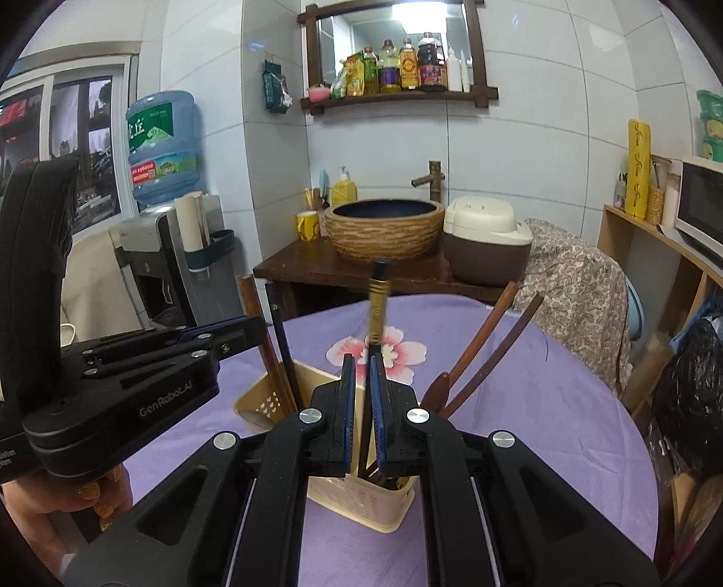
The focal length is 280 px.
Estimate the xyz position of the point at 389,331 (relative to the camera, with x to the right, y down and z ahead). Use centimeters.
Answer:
(5.1, 7.3, 50.6)

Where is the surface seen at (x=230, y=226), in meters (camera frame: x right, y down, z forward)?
(-0.474, -0.232, 0.904)

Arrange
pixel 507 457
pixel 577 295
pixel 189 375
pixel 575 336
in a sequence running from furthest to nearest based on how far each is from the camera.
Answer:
1. pixel 575 336
2. pixel 577 295
3. pixel 189 375
4. pixel 507 457

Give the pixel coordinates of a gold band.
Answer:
(376,312)

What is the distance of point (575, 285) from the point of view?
54.3cm

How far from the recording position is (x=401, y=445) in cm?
7.0

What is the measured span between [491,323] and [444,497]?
0.411 ft

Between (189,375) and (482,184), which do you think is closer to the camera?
(189,375)

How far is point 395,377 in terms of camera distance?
40.6cm

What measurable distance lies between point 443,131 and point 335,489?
1.10 meters

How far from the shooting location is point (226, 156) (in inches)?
30.67

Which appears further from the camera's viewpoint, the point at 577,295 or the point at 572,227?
the point at 572,227

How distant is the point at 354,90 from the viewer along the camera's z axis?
0.84 meters

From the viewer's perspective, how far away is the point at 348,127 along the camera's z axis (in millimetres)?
998

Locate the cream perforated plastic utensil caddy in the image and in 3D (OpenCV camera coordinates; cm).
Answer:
[362,497], at (0.0, 14.2, 15.3)

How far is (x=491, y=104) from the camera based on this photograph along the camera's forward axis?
2.570ft

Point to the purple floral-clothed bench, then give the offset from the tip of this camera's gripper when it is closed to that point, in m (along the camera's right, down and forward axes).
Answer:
(520, 407), offset (0.221, 0.126, 0.191)

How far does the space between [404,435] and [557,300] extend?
695 millimetres

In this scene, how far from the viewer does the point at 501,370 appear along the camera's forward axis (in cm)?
38.6

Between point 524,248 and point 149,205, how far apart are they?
1.14 meters
